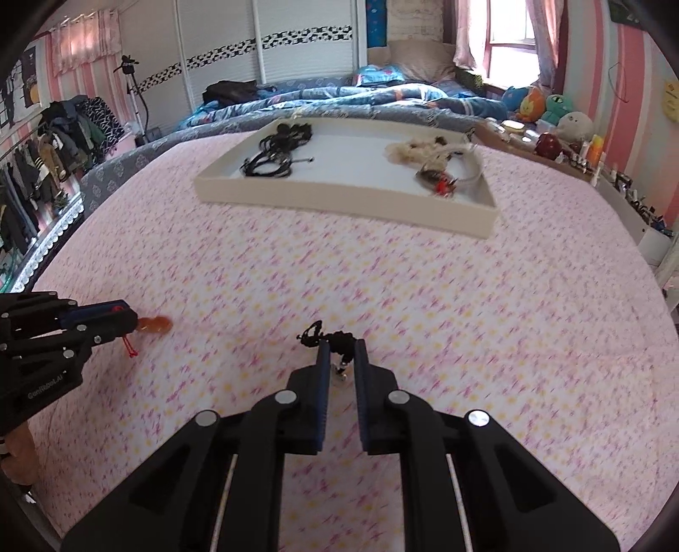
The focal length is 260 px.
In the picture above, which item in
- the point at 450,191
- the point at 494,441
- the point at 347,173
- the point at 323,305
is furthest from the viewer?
the point at 347,173

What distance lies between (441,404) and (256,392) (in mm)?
106

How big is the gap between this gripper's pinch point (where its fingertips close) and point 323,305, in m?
0.052

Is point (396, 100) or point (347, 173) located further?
point (396, 100)

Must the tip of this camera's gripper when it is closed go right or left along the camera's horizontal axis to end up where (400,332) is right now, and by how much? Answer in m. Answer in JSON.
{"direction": "right", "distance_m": 0.037}

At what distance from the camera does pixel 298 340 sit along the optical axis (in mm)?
159

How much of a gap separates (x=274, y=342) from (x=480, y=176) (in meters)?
0.264

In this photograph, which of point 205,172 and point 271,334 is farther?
point 205,172

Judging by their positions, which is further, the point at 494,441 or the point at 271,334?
the point at 271,334

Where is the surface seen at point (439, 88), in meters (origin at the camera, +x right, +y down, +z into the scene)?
(0.801, -1.534, 1.580)

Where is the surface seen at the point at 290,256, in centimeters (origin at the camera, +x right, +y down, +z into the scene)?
(-4.0, -1.9, 21.0)

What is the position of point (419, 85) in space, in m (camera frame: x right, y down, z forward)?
(0.430, -1.052, 1.087)

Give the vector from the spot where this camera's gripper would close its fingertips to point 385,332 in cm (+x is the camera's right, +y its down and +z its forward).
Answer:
(2.8, -0.3, 3.1)

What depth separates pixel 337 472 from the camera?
10.6 cm

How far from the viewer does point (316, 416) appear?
0.068 meters

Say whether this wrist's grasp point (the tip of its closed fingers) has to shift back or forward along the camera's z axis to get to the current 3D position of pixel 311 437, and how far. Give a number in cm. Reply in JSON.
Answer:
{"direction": "back", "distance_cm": 6.9}

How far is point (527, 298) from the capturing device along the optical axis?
0.562ft

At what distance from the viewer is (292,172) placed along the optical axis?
12.14 inches

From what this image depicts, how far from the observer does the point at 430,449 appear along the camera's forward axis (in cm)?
5.1

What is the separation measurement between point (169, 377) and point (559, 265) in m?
0.347

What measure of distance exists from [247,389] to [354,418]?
64 mm

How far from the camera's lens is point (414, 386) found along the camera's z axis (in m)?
0.136

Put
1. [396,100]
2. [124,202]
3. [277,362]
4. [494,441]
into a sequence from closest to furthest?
[494,441] → [277,362] → [124,202] → [396,100]

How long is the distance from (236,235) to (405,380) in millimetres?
192

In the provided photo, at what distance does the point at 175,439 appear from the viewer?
0.049 metres

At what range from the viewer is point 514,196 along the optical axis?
0.274m

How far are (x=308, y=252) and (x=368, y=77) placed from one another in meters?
2.254
